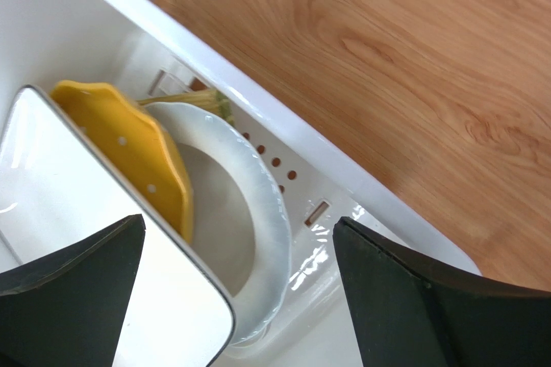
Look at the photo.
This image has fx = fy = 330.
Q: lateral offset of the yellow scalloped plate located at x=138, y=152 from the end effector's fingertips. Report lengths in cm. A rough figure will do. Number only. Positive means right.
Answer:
-8
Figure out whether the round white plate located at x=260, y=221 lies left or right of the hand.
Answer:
right
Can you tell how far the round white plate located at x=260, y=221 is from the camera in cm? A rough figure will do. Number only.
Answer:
24
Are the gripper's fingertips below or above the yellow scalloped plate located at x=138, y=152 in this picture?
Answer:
below
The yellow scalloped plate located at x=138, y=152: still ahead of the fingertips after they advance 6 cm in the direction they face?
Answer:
yes
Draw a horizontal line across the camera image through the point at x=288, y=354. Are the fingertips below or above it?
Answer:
above
